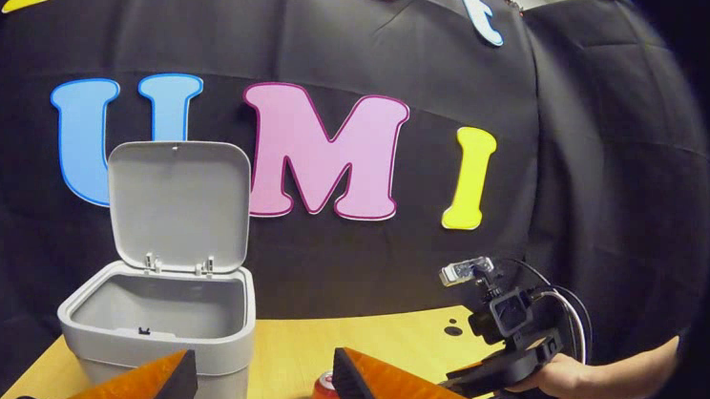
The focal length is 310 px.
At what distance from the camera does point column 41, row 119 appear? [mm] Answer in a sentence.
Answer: Point column 41, row 119 lies at roughly 363 mm from the camera.
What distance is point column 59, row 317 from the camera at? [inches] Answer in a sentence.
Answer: Relative to the camera, point column 59, row 317 sits at a depth of 6 in.
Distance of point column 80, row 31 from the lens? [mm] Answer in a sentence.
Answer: Point column 80, row 31 lies at roughly 358 mm from the camera.
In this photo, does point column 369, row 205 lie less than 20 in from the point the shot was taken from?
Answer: Nope
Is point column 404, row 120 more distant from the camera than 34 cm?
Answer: Yep
